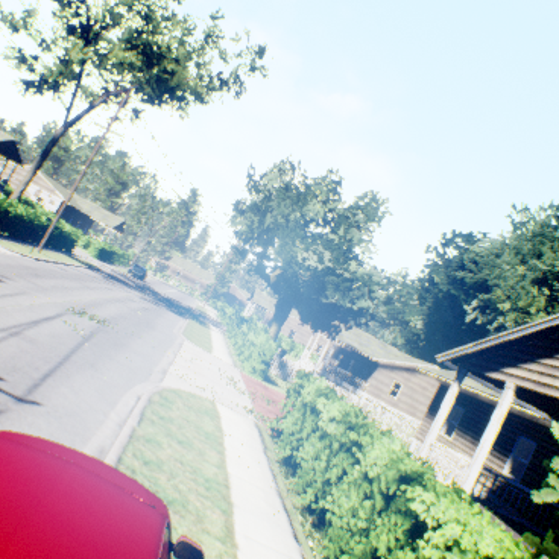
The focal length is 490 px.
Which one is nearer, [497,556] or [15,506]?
[15,506]

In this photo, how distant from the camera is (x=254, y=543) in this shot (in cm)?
694

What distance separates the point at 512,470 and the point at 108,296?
23.8 metres

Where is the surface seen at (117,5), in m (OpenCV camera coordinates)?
(-10.33, -17.41, 30.17)

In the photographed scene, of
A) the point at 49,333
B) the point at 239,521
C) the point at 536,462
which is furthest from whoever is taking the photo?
the point at 536,462

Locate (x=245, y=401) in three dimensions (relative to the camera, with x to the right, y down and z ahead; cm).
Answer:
(-126, 438, 1745)

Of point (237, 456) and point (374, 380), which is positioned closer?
point (237, 456)

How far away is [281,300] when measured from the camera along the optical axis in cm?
3369

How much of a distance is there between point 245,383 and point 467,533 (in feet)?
55.5

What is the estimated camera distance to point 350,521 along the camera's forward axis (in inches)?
289

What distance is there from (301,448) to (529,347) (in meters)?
6.81

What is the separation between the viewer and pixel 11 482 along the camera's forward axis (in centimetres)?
244

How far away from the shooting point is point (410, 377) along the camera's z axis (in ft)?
162

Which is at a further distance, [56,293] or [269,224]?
[269,224]

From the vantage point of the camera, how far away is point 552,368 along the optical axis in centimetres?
1208

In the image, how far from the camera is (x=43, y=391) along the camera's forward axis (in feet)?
28.0

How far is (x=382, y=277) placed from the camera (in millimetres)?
30275

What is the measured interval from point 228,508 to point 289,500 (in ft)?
7.11

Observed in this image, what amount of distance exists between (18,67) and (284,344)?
4765 cm

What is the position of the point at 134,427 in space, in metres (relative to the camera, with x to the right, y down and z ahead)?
(-2.67, 2.71, 8.84)

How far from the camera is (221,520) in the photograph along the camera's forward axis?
7.06m

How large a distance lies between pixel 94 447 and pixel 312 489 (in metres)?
4.25

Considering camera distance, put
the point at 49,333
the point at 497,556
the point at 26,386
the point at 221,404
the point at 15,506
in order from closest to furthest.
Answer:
the point at 15,506
the point at 497,556
the point at 26,386
the point at 49,333
the point at 221,404
